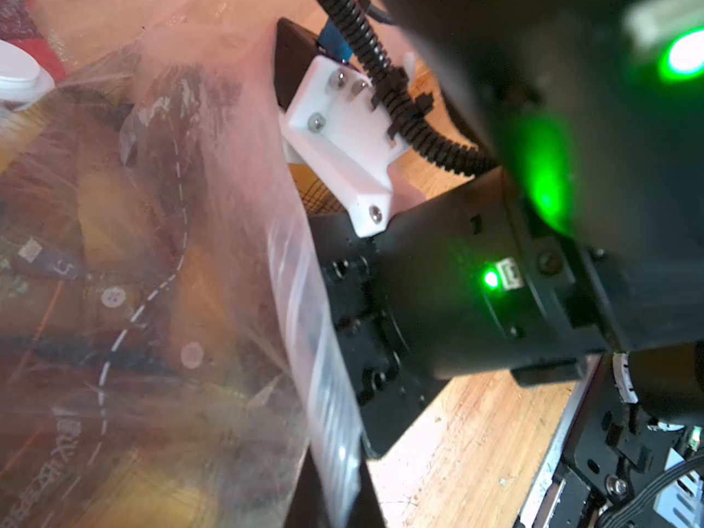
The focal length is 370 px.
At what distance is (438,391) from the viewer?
140 millimetres

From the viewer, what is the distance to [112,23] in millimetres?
280

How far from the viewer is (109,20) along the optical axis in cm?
28.1

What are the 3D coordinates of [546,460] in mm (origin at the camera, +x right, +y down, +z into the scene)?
(143, 135, 289)

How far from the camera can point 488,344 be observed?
0.117 meters

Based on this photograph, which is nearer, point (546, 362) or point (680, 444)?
point (546, 362)

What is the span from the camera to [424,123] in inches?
4.94

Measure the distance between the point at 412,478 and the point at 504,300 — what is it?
194mm

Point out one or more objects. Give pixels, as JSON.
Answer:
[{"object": "zip strip", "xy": [316, 352]}, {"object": "vacuum bag", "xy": [200, 191]}]

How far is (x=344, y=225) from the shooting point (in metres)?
0.129

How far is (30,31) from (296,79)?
27.5 centimetres

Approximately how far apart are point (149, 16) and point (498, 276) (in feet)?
1.139

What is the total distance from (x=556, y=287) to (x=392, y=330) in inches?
2.05

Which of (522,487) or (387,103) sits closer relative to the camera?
(387,103)

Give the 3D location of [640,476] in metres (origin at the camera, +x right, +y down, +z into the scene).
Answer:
(0.217, 0.150, 0.301)

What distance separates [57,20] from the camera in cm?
26.7

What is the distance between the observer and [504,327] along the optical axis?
0.112m
